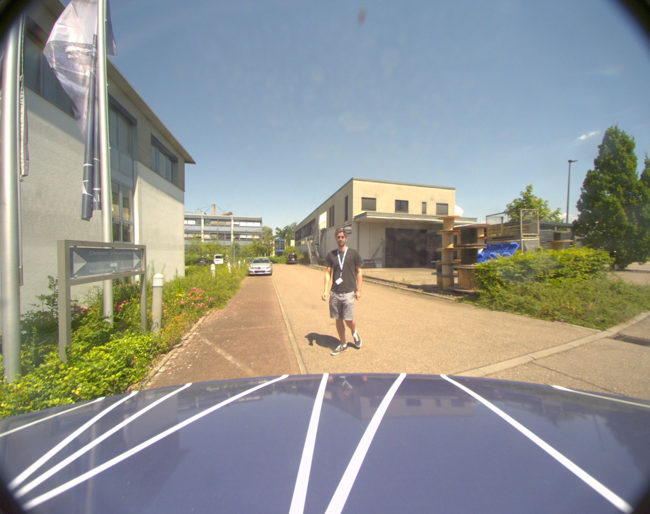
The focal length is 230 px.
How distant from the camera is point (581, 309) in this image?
507 cm

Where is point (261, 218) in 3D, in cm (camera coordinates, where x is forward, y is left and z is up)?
(5197, 1465, 937)

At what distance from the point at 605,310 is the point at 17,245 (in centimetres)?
1466

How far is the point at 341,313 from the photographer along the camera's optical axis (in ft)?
10.8

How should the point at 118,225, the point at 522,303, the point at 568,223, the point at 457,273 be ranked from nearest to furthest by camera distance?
the point at 522,303 → the point at 457,273 → the point at 118,225 → the point at 568,223

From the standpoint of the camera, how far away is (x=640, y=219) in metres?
13.5

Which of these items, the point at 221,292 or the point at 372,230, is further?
the point at 372,230

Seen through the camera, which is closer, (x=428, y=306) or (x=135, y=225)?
(x=428, y=306)

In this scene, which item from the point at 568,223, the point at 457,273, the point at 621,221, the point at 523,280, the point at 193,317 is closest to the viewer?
the point at 193,317

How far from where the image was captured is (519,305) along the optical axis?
5.68m

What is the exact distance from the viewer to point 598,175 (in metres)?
15.2

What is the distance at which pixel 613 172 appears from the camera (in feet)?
47.7

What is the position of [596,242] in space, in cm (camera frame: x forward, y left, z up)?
(1474, -1743, 109)

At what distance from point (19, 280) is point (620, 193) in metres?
28.0

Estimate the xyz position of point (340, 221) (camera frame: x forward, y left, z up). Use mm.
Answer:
(26890, -1678, 4458)

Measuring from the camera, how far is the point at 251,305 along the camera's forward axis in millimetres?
7464

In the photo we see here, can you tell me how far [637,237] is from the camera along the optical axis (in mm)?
13651

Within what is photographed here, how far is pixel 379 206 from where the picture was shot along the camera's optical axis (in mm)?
23512

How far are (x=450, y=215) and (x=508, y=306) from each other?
899 inches

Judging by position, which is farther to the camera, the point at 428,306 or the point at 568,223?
the point at 568,223

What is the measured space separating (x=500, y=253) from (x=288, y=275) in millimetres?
14676

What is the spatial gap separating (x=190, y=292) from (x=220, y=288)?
1.07 meters

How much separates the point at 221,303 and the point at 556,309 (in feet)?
28.4
